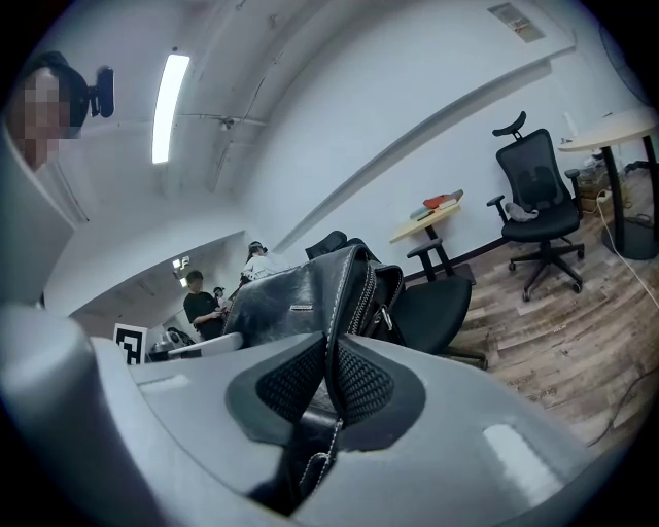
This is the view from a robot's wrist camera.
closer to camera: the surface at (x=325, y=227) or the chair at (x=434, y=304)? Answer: the chair at (x=434, y=304)
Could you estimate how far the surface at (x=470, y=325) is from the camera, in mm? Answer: approximately 796mm
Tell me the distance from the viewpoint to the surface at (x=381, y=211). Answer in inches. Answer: approximately 66.4in
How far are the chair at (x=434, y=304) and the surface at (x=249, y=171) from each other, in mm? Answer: approximately 3107mm
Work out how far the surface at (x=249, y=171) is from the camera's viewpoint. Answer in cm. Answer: approximately 234.6cm
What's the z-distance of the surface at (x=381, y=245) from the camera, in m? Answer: approximately 1.859m
